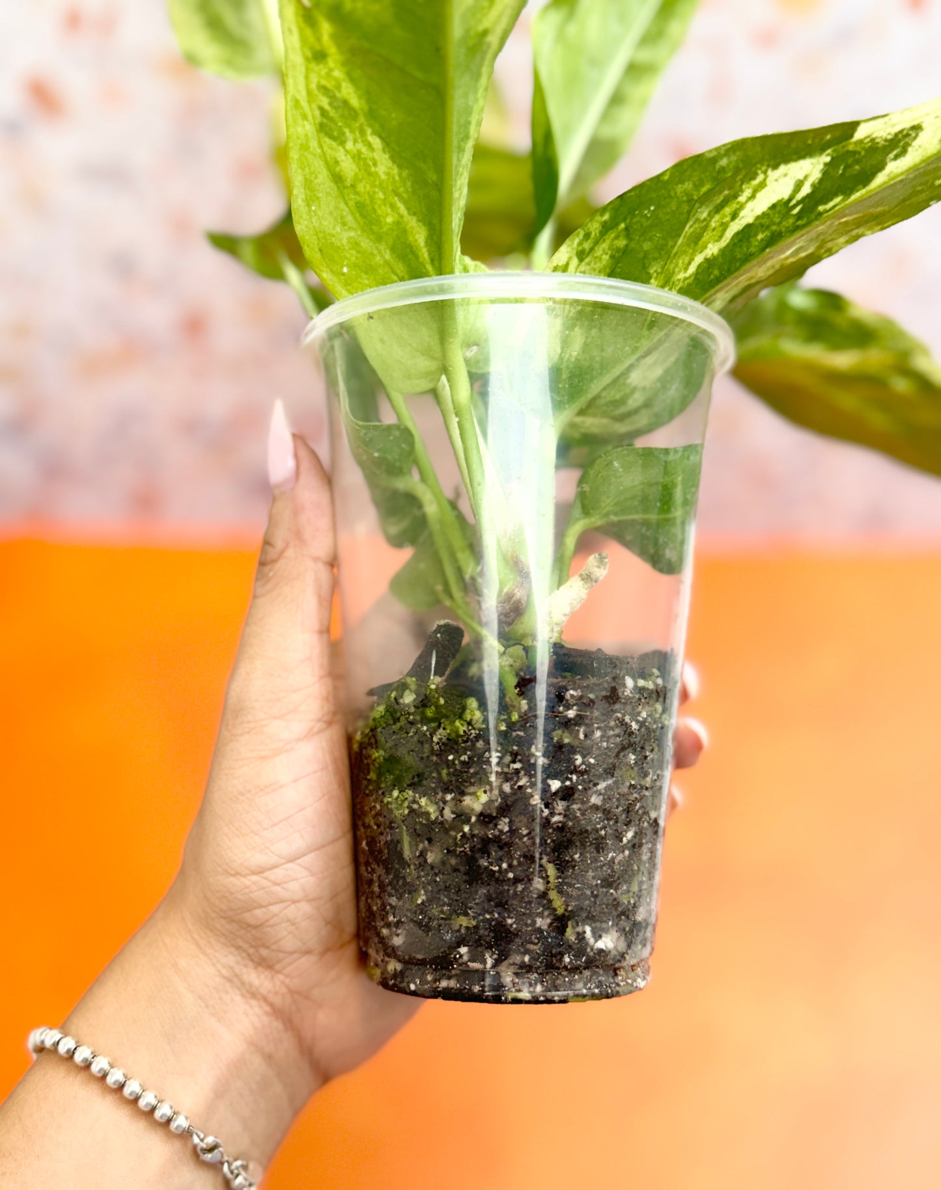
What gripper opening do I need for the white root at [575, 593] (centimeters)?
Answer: 0.6 cm or so.
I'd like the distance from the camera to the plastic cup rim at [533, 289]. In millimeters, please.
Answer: 306 mm, roughly.
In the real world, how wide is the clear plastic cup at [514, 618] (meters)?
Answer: Close to 0.077 m.
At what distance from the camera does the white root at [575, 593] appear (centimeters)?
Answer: 32.2 cm or so.
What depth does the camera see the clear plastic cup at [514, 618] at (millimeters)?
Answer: It's about 317 mm away.
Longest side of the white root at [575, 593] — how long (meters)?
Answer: close to 0.023 m
